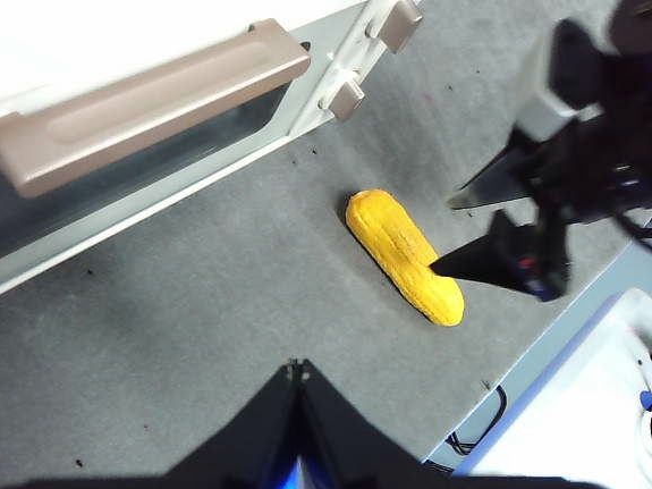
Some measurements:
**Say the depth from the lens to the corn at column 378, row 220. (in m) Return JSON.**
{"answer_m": 0.418}

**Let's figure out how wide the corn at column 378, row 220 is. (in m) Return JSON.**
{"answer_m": 0.043}

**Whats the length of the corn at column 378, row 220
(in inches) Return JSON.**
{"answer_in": 5.3}

